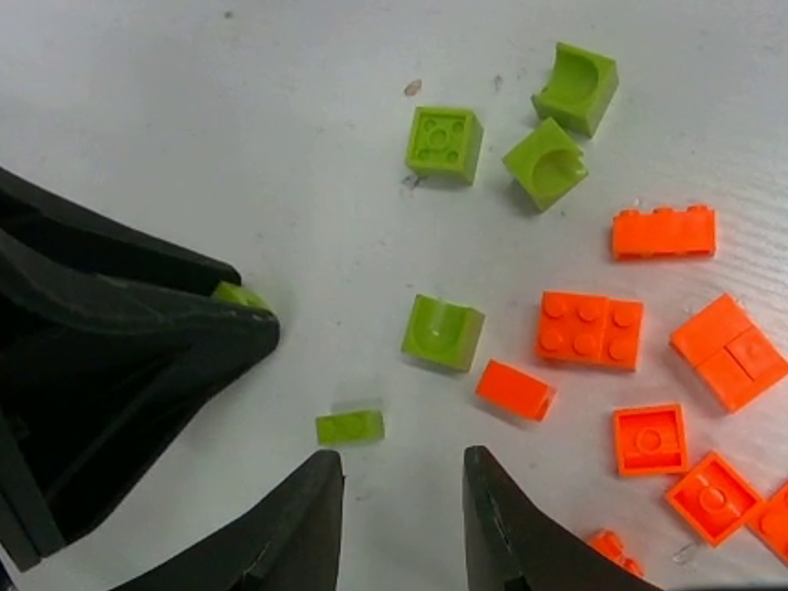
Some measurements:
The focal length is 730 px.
In this shot, the vertical image direction of the tiny green brick at (359,428) with respect to the stray green brick at (442,337) is down.
The side of the image the lime-green brick at (544,162) must move toward to reach the tiny green brick at (359,428) is the left.
The vertical direction in the picture that takes the tiny green brick at (359,428) to the lime-green brick at (544,162) is up.
